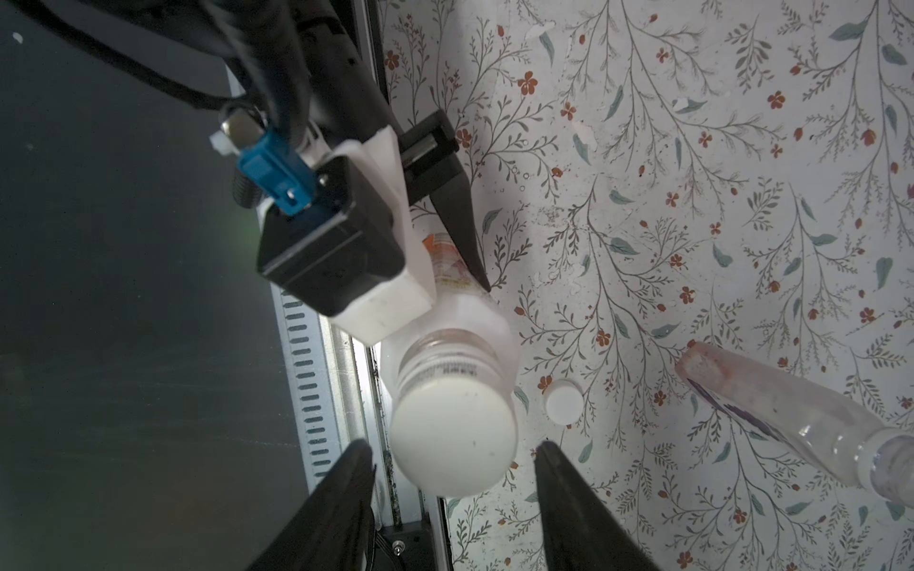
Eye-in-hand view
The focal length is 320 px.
(1) In a pixel editor, which arrow, right or left, would you hold to drag a marker placed on the bottle seen at (x=744, y=391) over to the white cap seen at (x=563, y=395)?
Solution: left
(2) To drag the bottle seen at (x=744, y=391) away from the white cap seen at (x=563, y=395), should I pull it leftward in the picture?
Solution: no
